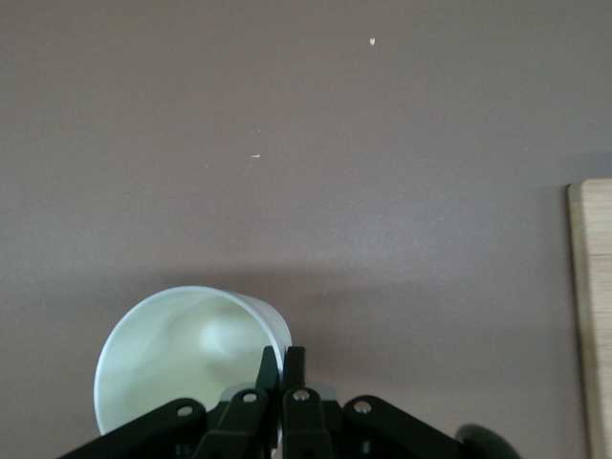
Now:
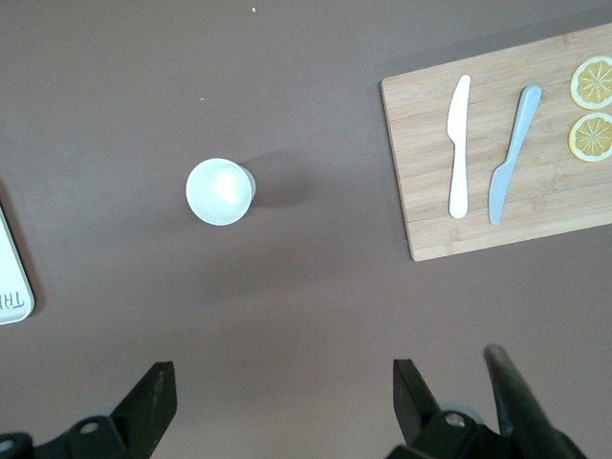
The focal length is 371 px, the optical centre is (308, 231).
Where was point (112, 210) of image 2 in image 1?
[47, 310]
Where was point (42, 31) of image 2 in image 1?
[39, 15]
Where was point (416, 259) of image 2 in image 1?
out of view
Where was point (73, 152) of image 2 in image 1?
[17, 198]
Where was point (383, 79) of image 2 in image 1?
[584, 182]
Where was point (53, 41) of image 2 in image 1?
[49, 32]
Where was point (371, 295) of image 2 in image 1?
out of view
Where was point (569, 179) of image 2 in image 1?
out of view
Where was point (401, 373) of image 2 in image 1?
on the gripper
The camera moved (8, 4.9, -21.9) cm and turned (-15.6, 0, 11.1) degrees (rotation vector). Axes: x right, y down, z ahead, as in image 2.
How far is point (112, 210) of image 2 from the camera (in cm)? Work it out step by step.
In image 1: (47, 310)
Lens distortion: small
Without the rotation = (47, 310) rotated by (15.6, 0, -11.1) degrees = (66, 255)
Disparity in x = 66 - 112 = -46 px
Pixels from centre = 66 - 308 = -242 px
Depth = (focal length * move right - pixels from centre * move ahead) / disparity = (371 * 8 - (-242) * (-21.9)) / (-46) = (2968 - 5299.8) / (-46) = -2331.8 / (-46) = 50.7 cm
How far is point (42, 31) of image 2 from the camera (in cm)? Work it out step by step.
In image 1: (39, 15)
Lens distortion: small
Without the rotation = (39, 15) rotated by (15.6, 0, -11.1) degrees = (-73, -74)
Disparity in x = -73 - 42 = -115 px
Pixels from centre = -73 - 308 = -381 px
Depth = (focal length * move right - pixels from centre * move ahead) / disparity = (371 * 8 - (-381) * (-21.9)) / (-115) = (2968 - 8343.9) / (-115) = -5375.9 / (-115) = 46.7 cm
